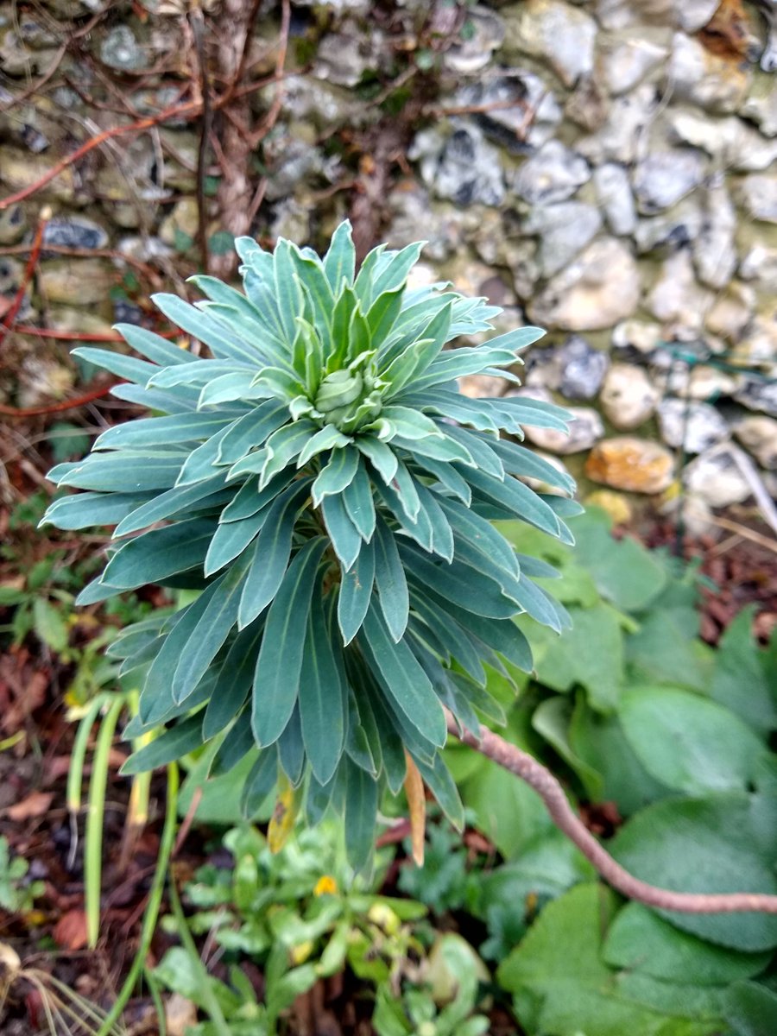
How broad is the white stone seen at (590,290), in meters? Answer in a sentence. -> The white stone seen at (590,290) is roughly 0.066 meters across.
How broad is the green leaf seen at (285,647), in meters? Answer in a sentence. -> The green leaf seen at (285,647) is roughly 0.015 meters across.
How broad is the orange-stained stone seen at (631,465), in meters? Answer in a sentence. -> The orange-stained stone seen at (631,465) is roughly 0.051 meters across.
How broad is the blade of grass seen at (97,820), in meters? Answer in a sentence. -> The blade of grass seen at (97,820) is roughly 0.010 meters across.
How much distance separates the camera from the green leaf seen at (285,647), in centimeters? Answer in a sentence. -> Seen from the camera, the green leaf seen at (285,647) lies at a depth of 29.3 centimeters.
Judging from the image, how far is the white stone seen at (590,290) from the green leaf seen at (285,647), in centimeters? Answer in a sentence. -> Between the white stone seen at (590,290) and the green leaf seen at (285,647), the distance is 54.4 centimeters.
